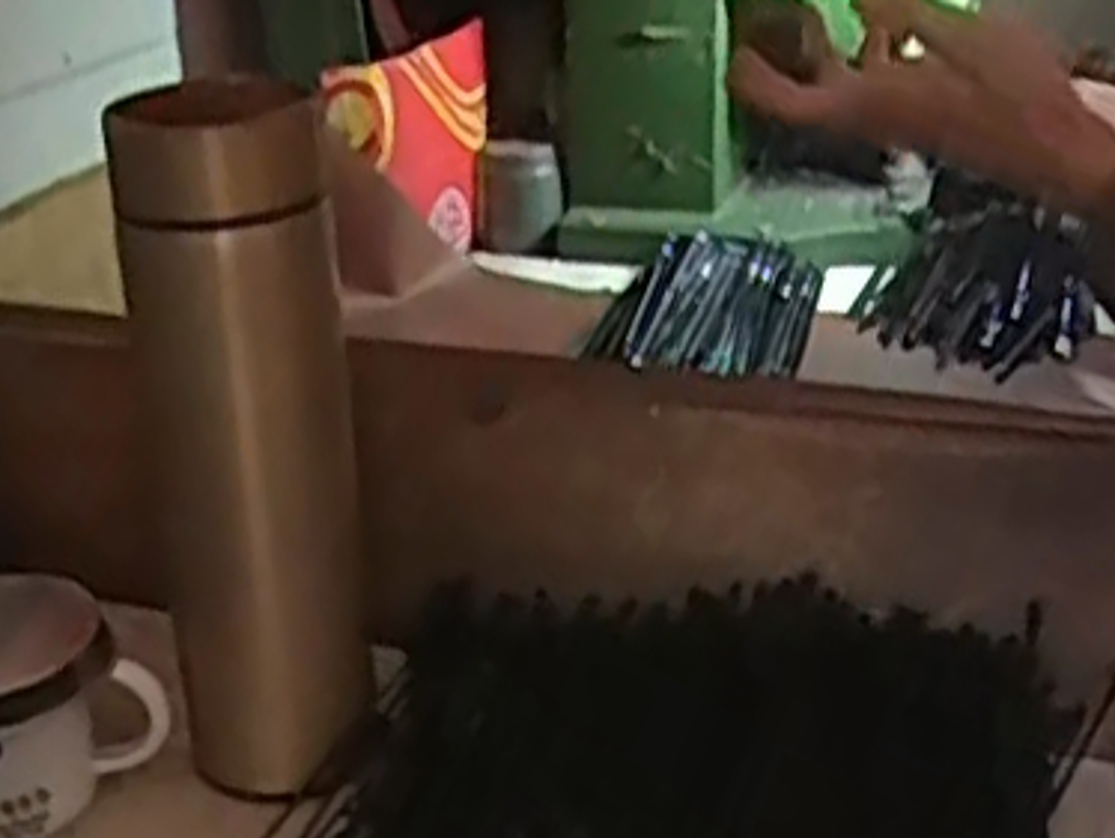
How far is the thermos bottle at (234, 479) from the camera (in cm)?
54.2
